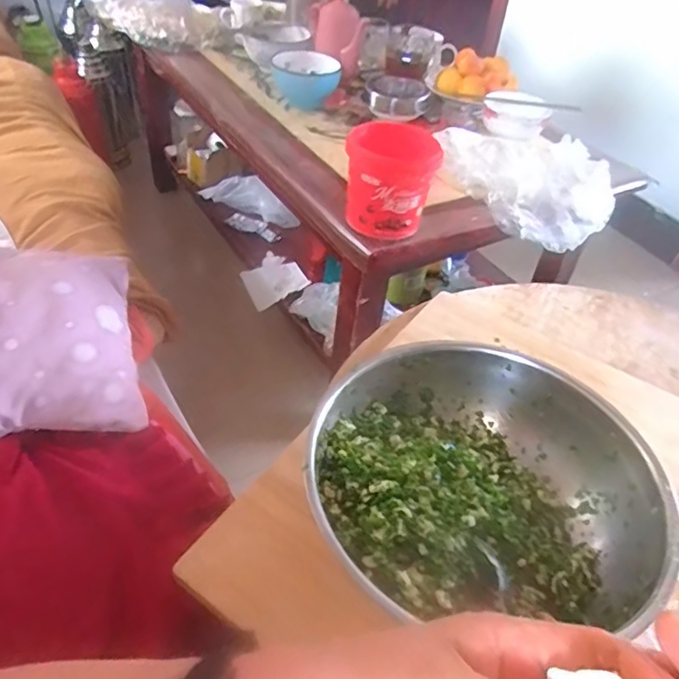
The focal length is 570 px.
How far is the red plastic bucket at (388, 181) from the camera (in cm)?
85.1
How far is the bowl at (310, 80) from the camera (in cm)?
118.4
